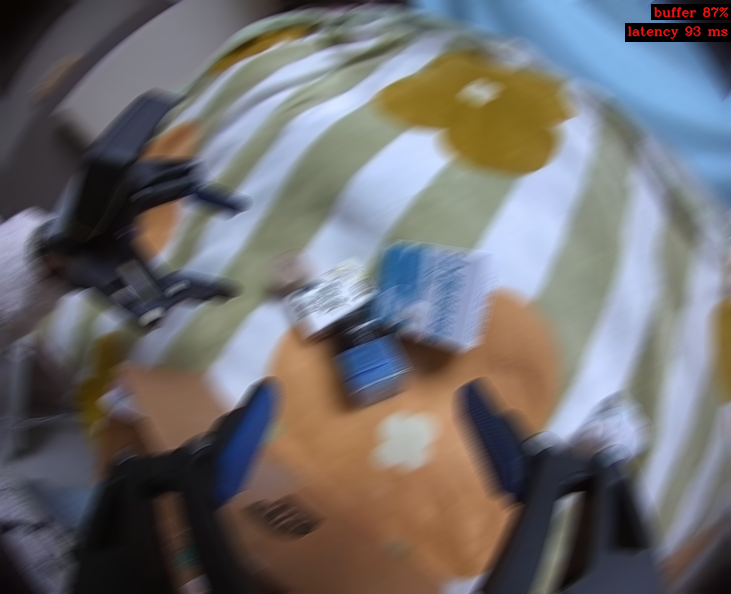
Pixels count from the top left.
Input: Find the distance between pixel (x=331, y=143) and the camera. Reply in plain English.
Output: Maybe 10.0 inches.
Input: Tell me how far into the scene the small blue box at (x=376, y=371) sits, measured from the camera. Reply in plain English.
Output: Close to 7.2 inches.
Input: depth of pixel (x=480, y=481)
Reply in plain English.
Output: About 6.5 inches from the camera.
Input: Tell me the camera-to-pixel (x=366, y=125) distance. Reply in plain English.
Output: The depth is 10.2 inches.
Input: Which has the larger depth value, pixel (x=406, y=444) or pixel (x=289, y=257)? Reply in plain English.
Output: I think pixel (x=289, y=257).
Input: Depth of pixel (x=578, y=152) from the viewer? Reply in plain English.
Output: Estimated at 8.1 inches.
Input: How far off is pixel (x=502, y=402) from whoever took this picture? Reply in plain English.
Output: Close to 7.3 inches.
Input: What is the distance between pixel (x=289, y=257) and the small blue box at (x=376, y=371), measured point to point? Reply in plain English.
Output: Around 4.9 inches.
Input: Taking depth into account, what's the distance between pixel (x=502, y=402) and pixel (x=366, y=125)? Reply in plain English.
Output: About 11.8 inches apart.
